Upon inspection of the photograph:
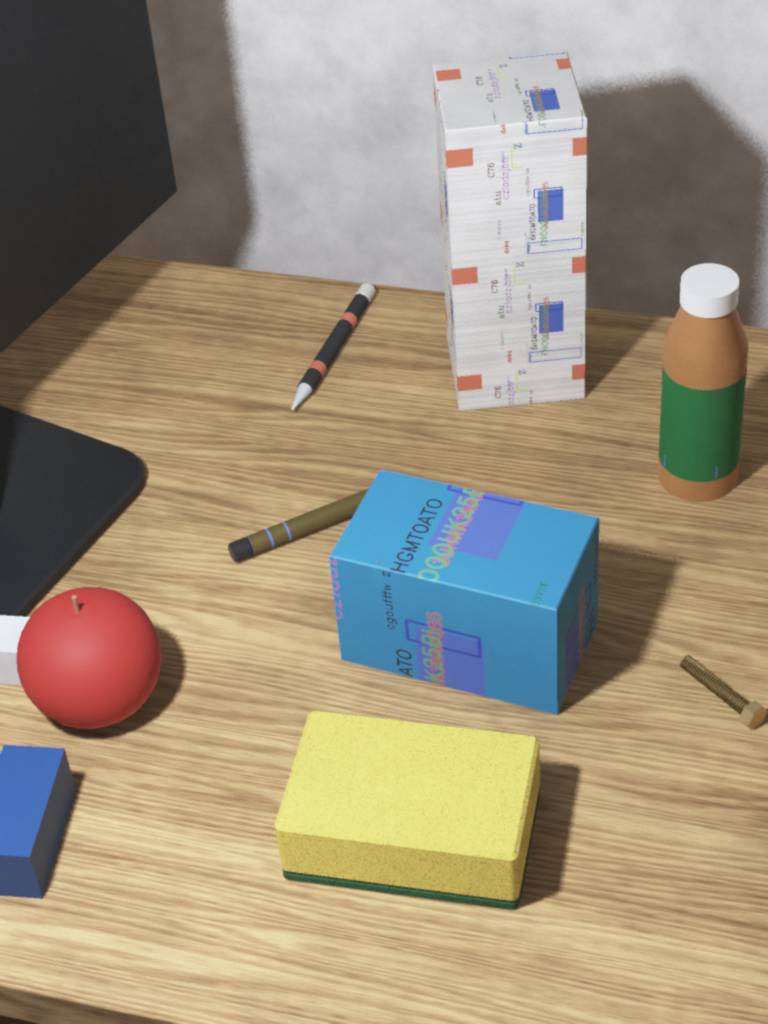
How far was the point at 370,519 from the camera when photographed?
0.970 meters

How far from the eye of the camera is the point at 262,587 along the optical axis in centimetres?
104.9

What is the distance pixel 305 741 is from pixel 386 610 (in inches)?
3.43

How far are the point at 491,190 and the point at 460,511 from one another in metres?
0.189

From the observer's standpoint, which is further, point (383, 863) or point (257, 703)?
point (257, 703)

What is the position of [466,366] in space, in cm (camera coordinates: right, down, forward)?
(4.8, -8.5, 112.3)

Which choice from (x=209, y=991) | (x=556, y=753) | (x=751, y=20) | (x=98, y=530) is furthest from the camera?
(x=751, y=20)

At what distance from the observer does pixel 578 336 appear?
111.5cm

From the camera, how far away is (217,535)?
1082 millimetres

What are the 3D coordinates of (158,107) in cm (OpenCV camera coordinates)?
(-13.5, -24.2, 115.1)

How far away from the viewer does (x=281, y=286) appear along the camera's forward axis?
4.101 ft

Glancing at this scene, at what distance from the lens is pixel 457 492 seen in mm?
981

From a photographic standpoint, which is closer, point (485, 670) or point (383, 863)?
point (383, 863)

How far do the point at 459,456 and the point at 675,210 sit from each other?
0.304 meters

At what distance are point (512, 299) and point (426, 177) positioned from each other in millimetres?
284

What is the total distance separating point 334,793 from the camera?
89.0 centimetres

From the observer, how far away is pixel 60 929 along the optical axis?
0.894 m
